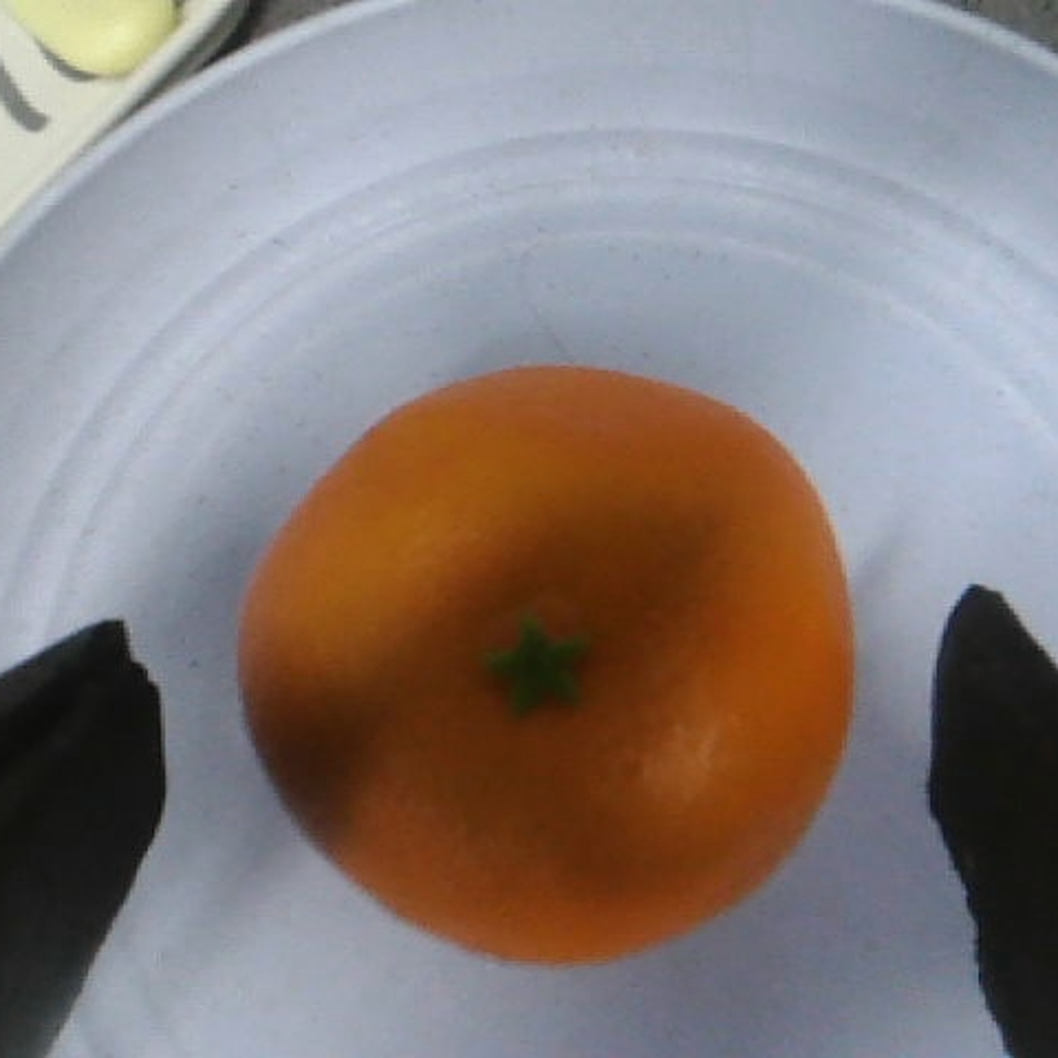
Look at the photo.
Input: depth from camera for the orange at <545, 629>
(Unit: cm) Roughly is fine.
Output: I'd say 11 cm.
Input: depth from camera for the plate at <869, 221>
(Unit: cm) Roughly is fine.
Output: I'd say 18 cm.
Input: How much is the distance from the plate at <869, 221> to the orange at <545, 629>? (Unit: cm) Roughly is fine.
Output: Straight line: 10 cm.
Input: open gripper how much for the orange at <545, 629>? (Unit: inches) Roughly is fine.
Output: My estimate is 3 in.
